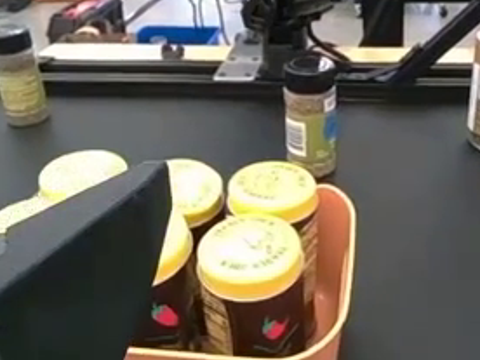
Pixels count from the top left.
If the lid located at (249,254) is pushed straight away from the tan-lidded spice jar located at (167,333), which way does the lid slide in the image, left or right?
right
Scanning the photo from the right edge inward, does the tan-lidded spice jar show up earlier than the lid?
no
